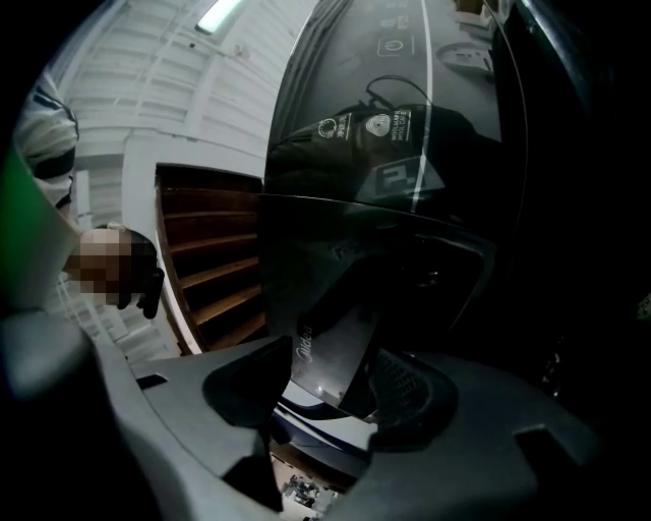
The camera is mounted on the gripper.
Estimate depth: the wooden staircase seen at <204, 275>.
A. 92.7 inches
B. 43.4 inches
B

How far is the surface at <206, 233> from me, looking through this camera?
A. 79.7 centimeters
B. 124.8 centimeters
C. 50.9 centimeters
B

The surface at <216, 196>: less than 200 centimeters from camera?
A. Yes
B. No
A

